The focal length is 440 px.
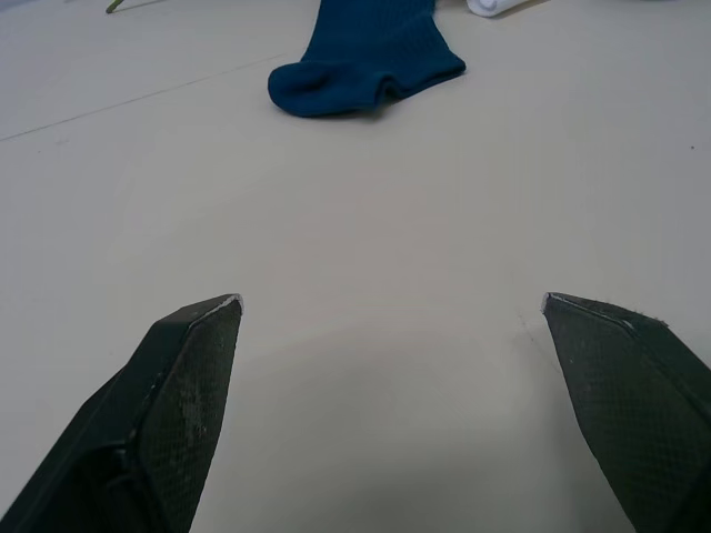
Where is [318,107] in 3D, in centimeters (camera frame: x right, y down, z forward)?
(-1.8, -7.9, 21.9)

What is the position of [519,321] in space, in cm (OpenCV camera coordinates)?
(4.5, 1.5, 12.0)

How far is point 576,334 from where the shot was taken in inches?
3.38

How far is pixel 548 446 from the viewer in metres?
0.094

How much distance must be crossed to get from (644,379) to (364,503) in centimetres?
6.0

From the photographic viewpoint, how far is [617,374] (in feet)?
0.241

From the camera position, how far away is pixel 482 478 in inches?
3.68

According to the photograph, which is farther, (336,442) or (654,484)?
(336,442)

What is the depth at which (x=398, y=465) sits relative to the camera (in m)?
0.100

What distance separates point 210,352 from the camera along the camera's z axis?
80mm

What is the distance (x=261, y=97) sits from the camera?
0.848 ft

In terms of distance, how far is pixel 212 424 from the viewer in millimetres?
81

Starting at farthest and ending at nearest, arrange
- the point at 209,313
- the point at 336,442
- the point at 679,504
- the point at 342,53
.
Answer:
the point at 342,53 → the point at 336,442 → the point at 209,313 → the point at 679,504

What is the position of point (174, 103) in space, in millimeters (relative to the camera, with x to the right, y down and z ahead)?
(-115, -103, 281)

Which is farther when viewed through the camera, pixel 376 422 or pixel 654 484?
pixel 376 422

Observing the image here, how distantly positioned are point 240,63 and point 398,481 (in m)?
0.290

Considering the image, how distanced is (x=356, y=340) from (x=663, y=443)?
0.253 feet

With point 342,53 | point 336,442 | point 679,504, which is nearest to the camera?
point 679,504

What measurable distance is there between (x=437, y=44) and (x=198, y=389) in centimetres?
22.6

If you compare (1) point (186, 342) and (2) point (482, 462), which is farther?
(2) point (482, 462)

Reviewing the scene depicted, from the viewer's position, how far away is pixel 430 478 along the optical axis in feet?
0.317

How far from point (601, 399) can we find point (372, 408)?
0.052m

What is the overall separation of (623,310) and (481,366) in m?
0.042
